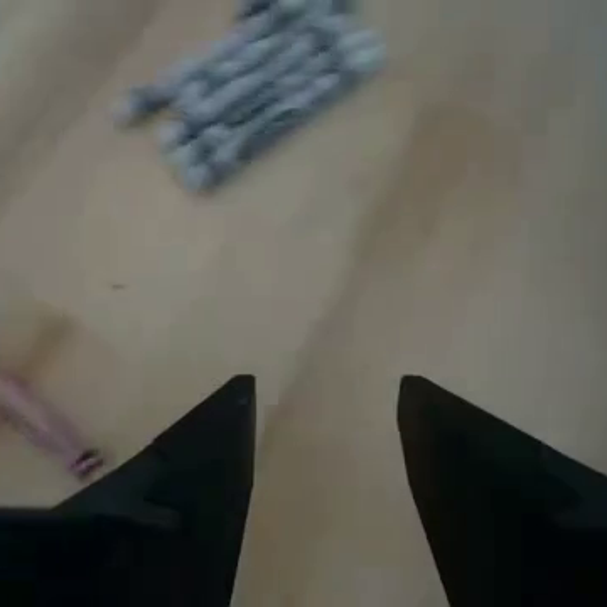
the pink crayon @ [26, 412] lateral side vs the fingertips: left
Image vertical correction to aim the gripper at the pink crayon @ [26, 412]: down
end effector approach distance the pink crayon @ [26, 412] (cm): 5.3
